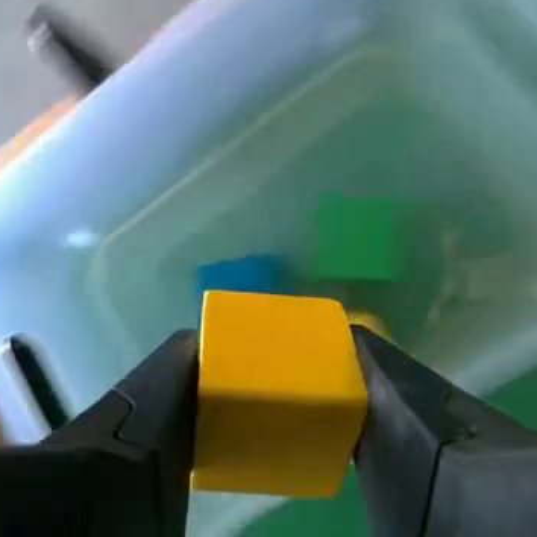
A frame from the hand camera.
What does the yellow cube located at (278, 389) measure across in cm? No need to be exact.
Around 3 centimeters.
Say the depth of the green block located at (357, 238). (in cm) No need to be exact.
Around 20 centimeters.
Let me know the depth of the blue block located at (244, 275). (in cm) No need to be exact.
Around 20 centimeters.
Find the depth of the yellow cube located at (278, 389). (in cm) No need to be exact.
Around 8 centimeters.
